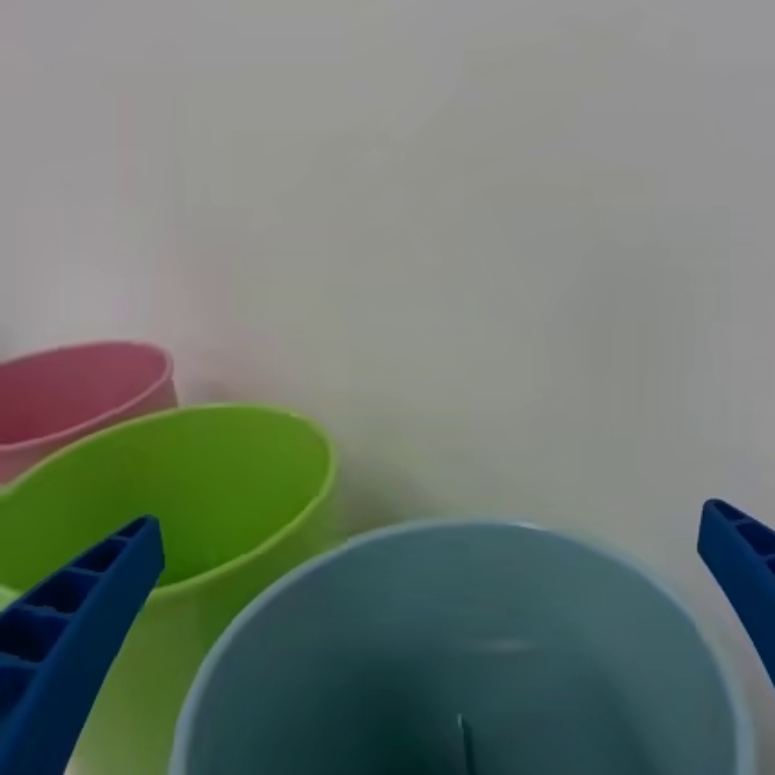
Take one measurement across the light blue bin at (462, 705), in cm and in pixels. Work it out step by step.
Physical size ≈ 16.0 cm
Edge pixels: (183, 712), (739, 712)
Size in pixels = 739 - 183 = 556 px
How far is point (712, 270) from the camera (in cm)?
26.7
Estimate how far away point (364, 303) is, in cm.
39.6
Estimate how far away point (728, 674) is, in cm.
20.5
